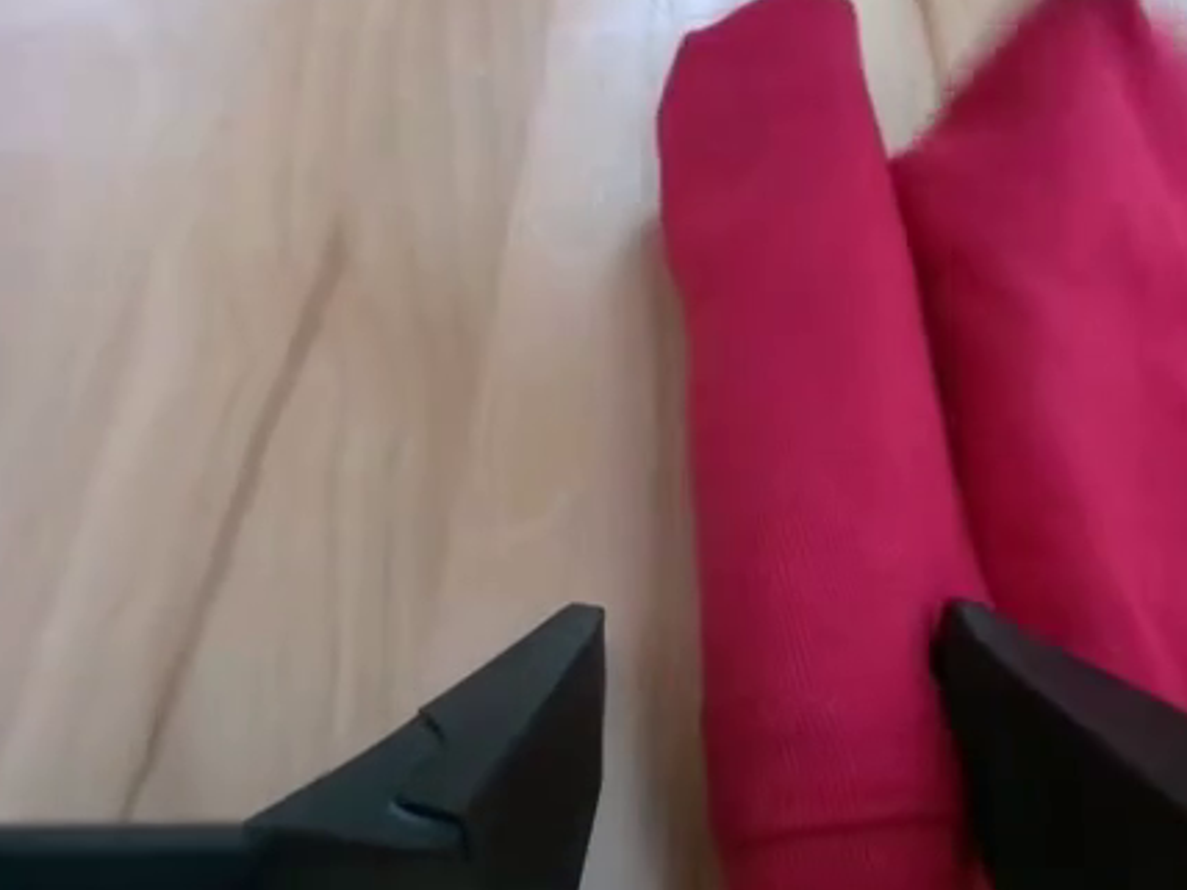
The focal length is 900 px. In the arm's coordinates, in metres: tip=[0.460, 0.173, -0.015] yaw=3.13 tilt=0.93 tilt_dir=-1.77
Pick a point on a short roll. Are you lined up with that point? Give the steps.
Short roll: at (800, 456)
Where the gripper would land if lowered straight down: (776, 634)
Gap right in the image ≈ -0.001 m
Gap up in the image ≈ 0.017 m
Image right, in the arm's axes = (cos(yaw), sin(yaw)) = (cos(3.13), sin(3.13)) = (-1.000, 0.012)
Image up, in the arm's axes = (-sin(yaw), cos(yaw)) = (-0.012, -1.000)
Move = gap right × image right + gap up × image up = -0.001 × (-1.000, 0.012) + 0.017 × (-0.012, -1.000) = (0.001, -0.017) m
Target = tip + move = (0.460, 0.173) + (0.001, -0.017) = (0.461, 0.156) m
Length of the move = √(0.001² + (-0.017)²) = 0.017 m
Lined up (within 0.02 m)? 0.017 < 0.02, so yes
